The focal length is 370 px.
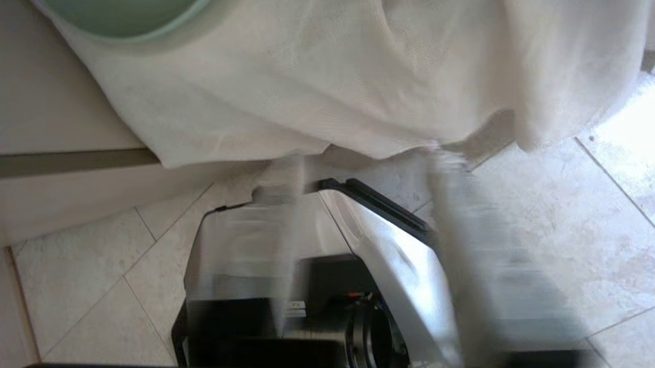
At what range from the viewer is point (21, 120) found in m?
0.257

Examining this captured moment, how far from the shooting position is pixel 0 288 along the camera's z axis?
53.32 inches

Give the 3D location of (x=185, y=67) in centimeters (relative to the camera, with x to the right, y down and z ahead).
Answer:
(-9.7, -7.9, 24.7)

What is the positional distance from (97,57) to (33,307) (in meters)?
1.543

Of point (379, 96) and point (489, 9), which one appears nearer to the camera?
point (489, 9)

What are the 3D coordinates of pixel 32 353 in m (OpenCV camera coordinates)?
(-1.091, 0.628, 1.364)

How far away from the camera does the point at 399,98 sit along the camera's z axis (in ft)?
0.931

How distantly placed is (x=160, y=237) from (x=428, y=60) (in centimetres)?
96.7

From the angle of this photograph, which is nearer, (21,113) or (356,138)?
(21,113)

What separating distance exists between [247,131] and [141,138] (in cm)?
9.1

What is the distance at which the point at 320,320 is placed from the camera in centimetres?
54.0

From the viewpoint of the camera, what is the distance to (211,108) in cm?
29.3

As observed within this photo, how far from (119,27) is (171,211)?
0.822 meters

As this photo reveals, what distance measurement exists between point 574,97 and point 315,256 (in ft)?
1.168

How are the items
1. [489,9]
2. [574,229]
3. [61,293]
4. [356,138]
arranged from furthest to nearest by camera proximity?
[61,293]
[574,229]
[356,138]
[489,9]

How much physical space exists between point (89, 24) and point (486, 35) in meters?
0.259

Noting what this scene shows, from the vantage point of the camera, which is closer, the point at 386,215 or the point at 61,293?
the point at 386,215

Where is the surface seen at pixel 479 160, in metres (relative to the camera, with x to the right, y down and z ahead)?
(0.272, -0.042, 0.639)

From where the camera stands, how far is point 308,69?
9.92 inches

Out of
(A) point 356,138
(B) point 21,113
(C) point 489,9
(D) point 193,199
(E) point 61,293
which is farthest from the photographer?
(E) point 61,293

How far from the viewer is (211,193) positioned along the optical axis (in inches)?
36.03

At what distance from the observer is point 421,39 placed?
0.225 metres

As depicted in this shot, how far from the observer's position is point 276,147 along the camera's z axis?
38.1cm
